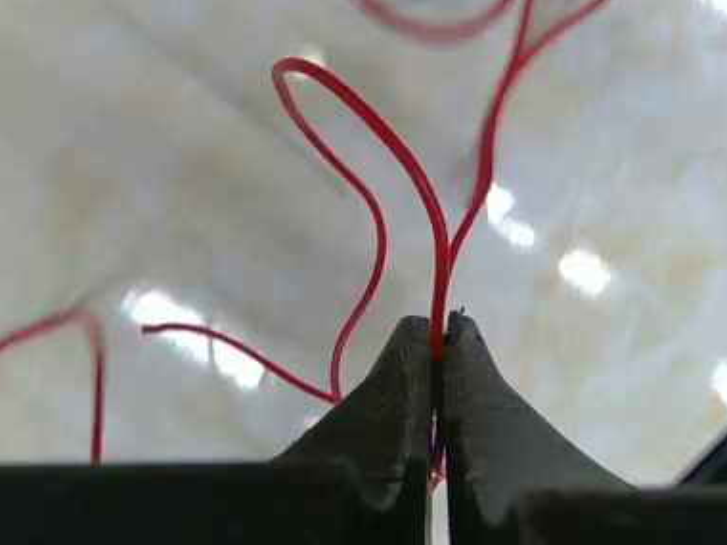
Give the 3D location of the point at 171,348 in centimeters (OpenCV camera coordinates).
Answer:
(-4.6, 1.8, 18.8)

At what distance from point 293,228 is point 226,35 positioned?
4.5 cm

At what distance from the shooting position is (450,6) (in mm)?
156

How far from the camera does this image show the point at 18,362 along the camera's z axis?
0.625ft

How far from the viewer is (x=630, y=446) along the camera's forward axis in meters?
0.20

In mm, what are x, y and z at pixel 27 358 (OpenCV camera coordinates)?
(-81, 21, 190)

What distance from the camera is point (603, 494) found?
3.3 centimetres

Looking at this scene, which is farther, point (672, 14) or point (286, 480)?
point (672, 14)

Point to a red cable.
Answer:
(381, 230)

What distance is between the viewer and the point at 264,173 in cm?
17.1

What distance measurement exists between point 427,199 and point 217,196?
0.05 metres

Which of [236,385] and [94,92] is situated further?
[236,385]

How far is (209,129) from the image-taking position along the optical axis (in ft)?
0.55

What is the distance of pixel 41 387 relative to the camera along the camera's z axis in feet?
0.63

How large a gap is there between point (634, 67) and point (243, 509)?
0.15 m

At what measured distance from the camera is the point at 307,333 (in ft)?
0.61

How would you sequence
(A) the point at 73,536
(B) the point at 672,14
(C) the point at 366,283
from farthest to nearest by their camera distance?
1. (C) the point at 366,283
2. (B) the point at 672,14
3. (A) the point at 73,536

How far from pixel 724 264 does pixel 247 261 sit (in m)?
0.12
